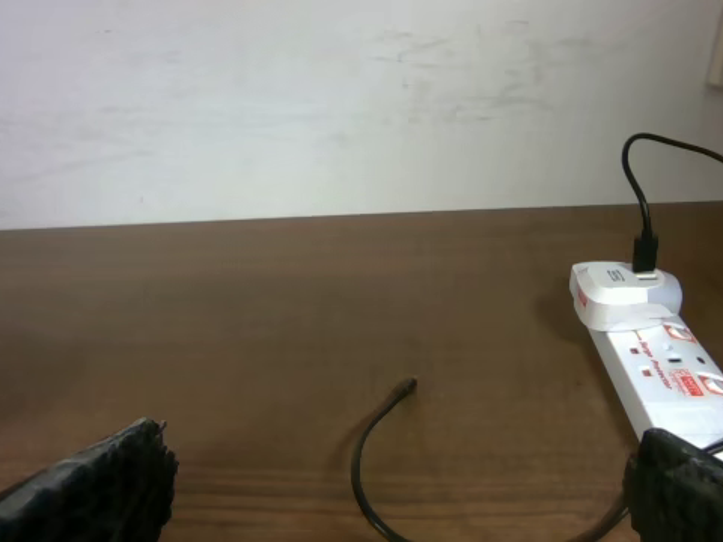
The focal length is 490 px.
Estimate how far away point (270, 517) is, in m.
0.269
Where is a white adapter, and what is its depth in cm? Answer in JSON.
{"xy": [681, 399], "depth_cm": 29.4}
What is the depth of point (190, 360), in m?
0.392
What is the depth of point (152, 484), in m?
0.089
